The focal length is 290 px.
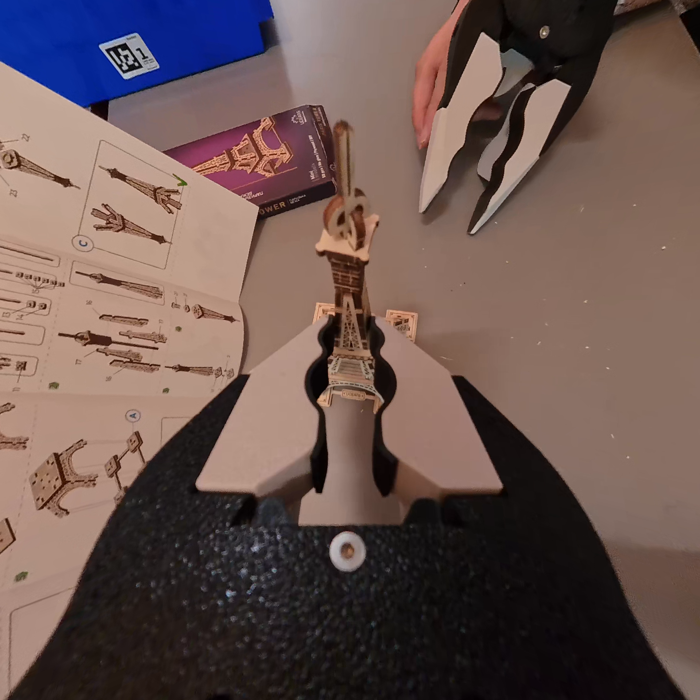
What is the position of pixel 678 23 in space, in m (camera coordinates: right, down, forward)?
(0.309, -0.308, 0.277)

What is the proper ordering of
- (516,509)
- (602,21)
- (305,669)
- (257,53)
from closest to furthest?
(305,669), (516,509), (602,21), (257,53)

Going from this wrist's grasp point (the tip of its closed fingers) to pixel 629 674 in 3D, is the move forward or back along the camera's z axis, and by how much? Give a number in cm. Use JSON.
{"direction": "back", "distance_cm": 11.2}

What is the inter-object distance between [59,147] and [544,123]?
0.307 metres

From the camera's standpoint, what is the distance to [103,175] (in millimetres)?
186

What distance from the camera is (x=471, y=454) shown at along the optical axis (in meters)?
0.071

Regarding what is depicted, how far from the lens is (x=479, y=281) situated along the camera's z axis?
241 millimetres

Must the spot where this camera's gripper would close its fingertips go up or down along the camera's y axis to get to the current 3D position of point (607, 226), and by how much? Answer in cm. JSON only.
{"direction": "up", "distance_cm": 8.6}

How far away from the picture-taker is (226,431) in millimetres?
76

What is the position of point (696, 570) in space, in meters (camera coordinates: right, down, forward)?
(0.217, 0.138, 0.184)

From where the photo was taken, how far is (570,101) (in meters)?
0.199

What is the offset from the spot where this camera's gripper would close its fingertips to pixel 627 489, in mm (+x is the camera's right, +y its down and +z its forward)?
(187, 108, 45)

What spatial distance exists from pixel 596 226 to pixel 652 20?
233 mm

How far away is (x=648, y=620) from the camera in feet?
0.593

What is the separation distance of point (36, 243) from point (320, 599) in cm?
23.1

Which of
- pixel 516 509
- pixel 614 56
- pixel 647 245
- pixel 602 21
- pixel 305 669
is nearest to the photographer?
pixel 305 669

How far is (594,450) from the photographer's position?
205 millimetres

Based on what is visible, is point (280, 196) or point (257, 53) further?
point (257, 53)

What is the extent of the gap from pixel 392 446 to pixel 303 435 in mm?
23

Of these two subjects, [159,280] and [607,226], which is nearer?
[159,280]

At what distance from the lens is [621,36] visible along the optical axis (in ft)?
0.918

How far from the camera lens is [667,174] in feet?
0.803

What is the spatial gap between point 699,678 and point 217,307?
1.281 feet

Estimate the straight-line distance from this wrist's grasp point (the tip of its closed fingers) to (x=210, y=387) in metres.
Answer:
0.133

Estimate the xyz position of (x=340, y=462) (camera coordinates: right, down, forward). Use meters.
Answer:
(-0.007, 0.084, 0.220)

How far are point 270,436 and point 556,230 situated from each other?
0.927 ft

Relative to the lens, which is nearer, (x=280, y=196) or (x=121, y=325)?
(x=121, y=325)
